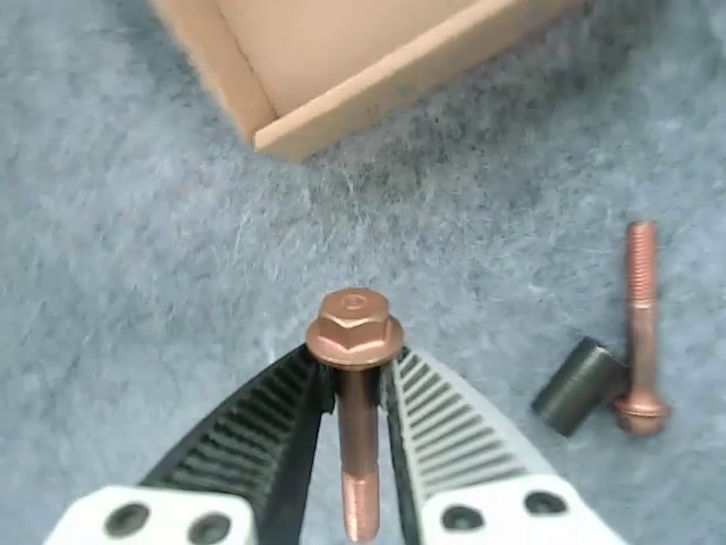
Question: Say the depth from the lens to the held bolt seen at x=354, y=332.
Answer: 11.3 cm

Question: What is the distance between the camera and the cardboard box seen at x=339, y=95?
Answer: 14.3 cm

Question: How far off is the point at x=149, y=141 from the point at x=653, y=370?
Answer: 21.0 cm

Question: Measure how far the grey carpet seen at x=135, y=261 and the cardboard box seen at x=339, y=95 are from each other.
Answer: 12.0 cm

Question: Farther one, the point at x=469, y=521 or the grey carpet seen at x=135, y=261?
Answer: the grey carpet seen at x=135, y=261

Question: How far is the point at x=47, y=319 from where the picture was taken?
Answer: 21.9 cm

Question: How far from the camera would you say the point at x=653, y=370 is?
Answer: 18.5 cm

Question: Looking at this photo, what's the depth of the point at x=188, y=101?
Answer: 20.1 cm

